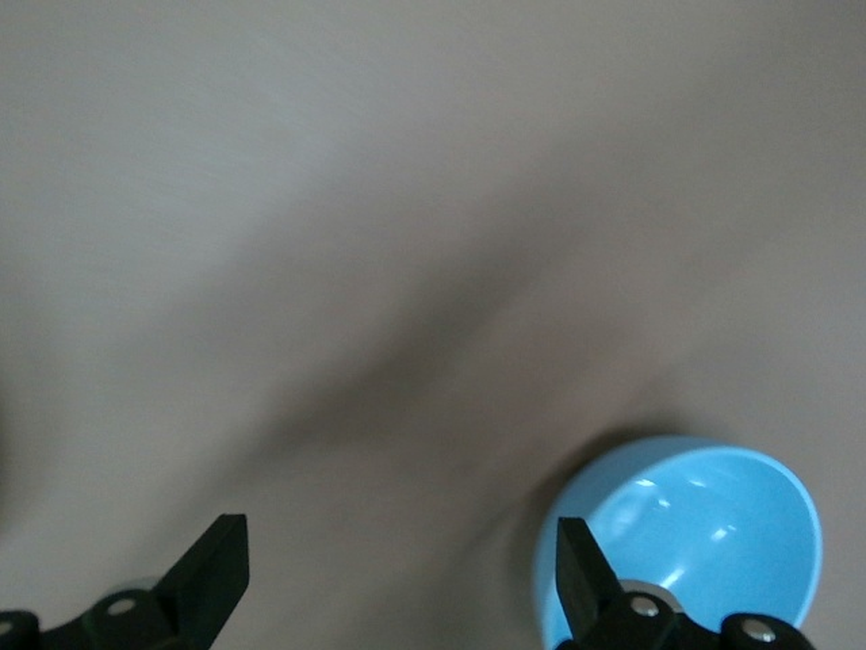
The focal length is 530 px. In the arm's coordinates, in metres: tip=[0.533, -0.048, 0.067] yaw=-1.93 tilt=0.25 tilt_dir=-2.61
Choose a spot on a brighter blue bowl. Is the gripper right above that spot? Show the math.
Brighter blue bowl: pixel (698, 517)
Going straight down, the gripper lands at: (380, 423)
Offset right in the picture: about 0.166 m
Offset up in the picture: about -0.067 m
Picture right, in the arm's axes = (cos(yaw), sin(yaw)) = (cos(-1.93), sin(-1.93)) = (-0.352, -0.936)
Picture up, in the arm's axes = (-sin(yaw), cos(yaw)) = (0.936, -0.352)
Move = offset right * picture right + offset up * picture up = 0.166 * (-0.352, -0.936) + (-0.067) * (0.936, -0.352) = (-0.121, -0.132) m
Goal = tip + move = (0.533, -0.048) + (-0.121, -0.132) = (0.412, -0.180) m
Distance to move = sqrt((-0.121)^2 + (-0.132)^2) = 0.179 m
Lined up (within 0.02 m)? 0.179 >= 0.02, so no
